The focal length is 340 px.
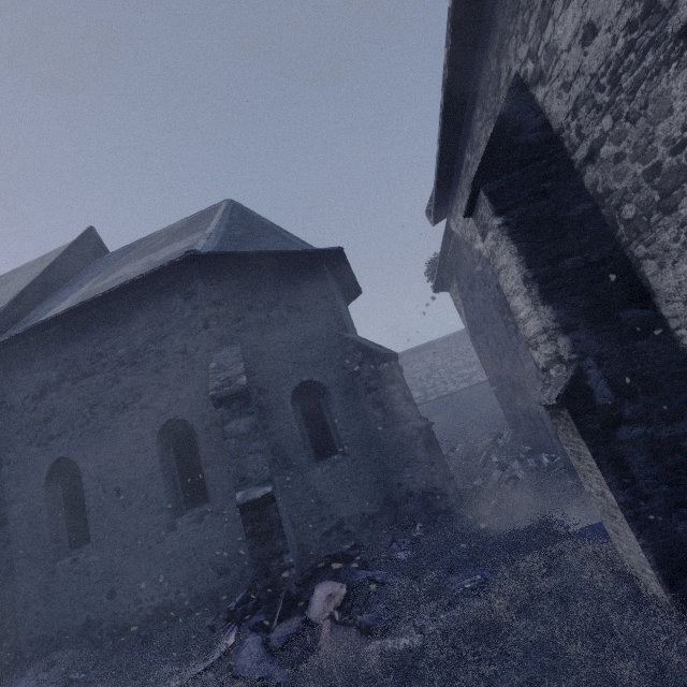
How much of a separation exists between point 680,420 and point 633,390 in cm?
44

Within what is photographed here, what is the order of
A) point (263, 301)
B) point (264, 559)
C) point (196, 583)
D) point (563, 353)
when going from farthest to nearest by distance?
point (263, 301)
point (196, 583)
point (264, 559)
point (563, 353)

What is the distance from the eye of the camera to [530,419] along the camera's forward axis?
10609 mm

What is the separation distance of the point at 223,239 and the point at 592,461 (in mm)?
8966

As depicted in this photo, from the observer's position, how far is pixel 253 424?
6.13 metres

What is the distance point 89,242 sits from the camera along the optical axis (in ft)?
44.6

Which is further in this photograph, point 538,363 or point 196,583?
point 196,583

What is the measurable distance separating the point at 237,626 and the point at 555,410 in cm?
558

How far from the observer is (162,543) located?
693cm

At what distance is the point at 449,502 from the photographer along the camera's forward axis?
7.25 m

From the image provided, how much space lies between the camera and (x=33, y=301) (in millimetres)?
10344

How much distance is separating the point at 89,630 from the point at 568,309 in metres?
10.2

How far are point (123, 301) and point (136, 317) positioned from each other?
59 centimetres

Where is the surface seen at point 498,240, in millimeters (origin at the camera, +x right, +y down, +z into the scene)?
(1772, -1171, 3924)

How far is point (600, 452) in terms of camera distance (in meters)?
3.26

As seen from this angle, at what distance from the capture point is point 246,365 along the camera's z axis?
7.48 metres

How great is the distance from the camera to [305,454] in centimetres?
746

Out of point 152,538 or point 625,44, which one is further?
point 152,538

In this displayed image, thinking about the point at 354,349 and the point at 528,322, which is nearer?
the point at 528,322

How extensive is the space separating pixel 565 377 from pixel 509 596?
8.46ft

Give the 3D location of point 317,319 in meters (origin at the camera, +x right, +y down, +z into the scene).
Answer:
(-0.68, -0.63, 8.91)

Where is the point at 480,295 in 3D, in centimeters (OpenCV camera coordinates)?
(426, -149, 1068)

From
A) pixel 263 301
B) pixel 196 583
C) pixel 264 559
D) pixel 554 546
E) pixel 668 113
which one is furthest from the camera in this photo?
pixel 263 301
